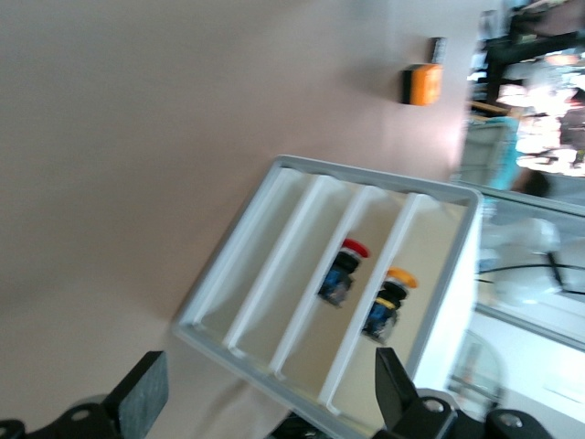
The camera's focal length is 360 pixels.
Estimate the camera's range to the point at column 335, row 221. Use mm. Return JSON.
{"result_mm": 457}

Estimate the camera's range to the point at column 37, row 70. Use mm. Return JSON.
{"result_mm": 272}

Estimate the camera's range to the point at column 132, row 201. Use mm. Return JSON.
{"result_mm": 367}

